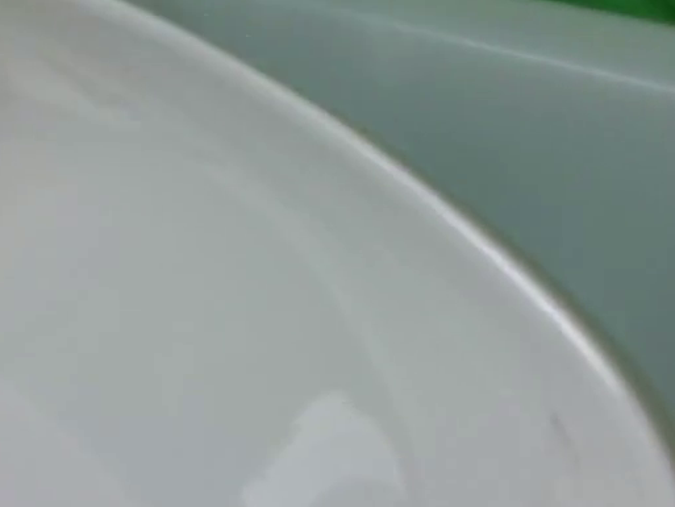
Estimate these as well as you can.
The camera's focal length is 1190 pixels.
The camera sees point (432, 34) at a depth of 0.35 meters.
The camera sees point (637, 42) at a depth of 0.31 meters.
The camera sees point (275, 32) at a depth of 0.40 meters.
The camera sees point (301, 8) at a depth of 0.39 meters.
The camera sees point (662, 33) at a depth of 0.31 meters.
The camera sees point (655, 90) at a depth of 0.30 meters.
